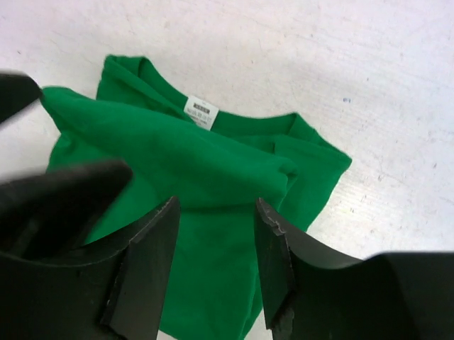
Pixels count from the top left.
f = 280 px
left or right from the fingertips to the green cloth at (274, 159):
Right.
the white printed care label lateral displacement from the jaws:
Left 0.02 m.
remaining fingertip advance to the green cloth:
0.07 m.
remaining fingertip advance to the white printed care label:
0.13 m.
